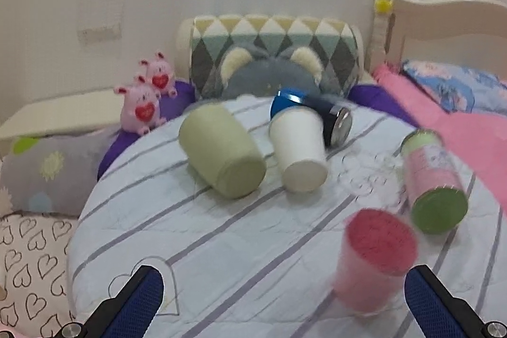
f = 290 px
Prompt: A list of the two items meant to run from right to left was accidentally written left to right. Which item heads that mistaken list, the pink cup located at (x=379, y=247) or the white paper cup located at (x=297, y=127)?
Response: the white paper cup

Prompt: Suppose this picture is shown in an ordinary, unmirrored preview. Does the pink cup located at (x=379, y=247) appear on the left or right side of the grey plush toy located at (x=250, y=69)?
Response: right

Prompt: Which of the pink cup located at (x=379, y=247) or the white paper cup located at (x=297, y=127) leaves more empty space between itself and the bottom of the image?
Response: the white paper cup

Prompt: Reading the picture upward from its lower edge, which comes last, the pink cup located at (x=379, y=247) or the white paper cup located at (x=297, y=127)?
Response: the white paper cup

Prompt: In a re-render with exponential distance fog, which would show stronger contrast, the pink cup located at (x=379, y=247) or the grey plush toy located at (x=250, y=69)?
Response: the pink cup

